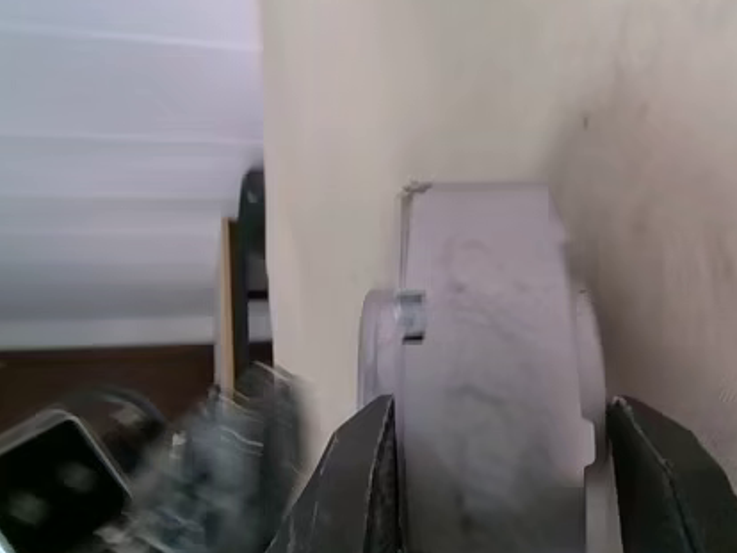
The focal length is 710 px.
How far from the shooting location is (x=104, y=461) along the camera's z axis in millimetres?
208

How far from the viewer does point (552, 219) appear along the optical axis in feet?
0.34

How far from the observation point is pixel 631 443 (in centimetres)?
8.3

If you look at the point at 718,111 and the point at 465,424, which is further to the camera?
the point at 718,111

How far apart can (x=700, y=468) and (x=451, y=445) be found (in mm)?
29

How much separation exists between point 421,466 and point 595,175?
0.09 metres

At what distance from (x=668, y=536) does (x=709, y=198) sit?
0.07 meters

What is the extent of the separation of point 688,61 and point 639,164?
0.02 metres

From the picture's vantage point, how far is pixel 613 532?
0.11 m

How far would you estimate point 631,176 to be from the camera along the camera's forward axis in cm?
14.2

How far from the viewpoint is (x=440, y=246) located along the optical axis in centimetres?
10.3

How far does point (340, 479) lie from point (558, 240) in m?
0.05

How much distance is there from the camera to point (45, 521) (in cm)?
19.4

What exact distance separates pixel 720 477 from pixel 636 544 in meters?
0.01

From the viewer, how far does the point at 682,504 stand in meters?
0.07

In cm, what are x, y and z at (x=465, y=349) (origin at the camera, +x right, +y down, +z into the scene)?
(1.3, 0.9, 9.1)

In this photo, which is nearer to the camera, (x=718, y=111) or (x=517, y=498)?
(x=517, y=498)

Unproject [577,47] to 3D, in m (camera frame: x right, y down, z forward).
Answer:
(0.050, -0.054, 0.166)

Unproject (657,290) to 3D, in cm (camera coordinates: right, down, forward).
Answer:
(5.5, 0.3, 13.1)

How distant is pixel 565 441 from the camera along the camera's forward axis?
0.277 ft
